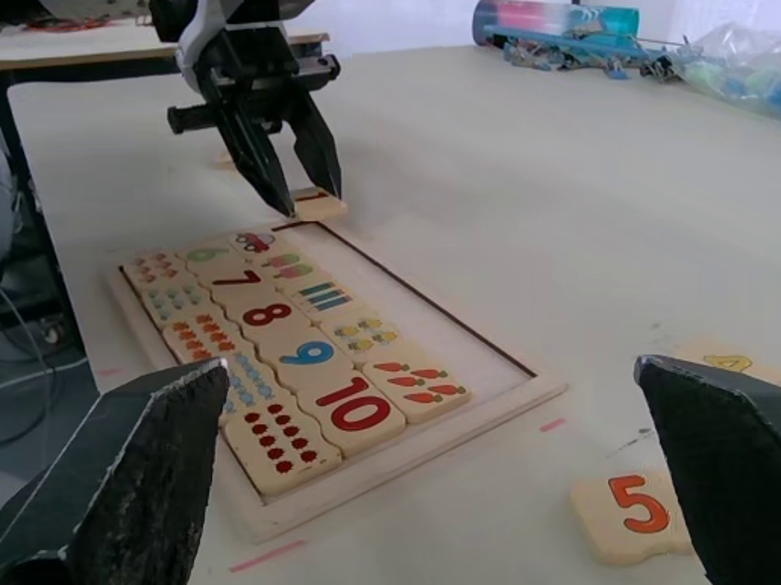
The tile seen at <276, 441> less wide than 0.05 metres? Yes.
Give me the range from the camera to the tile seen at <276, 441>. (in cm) 19.4 centimetres.
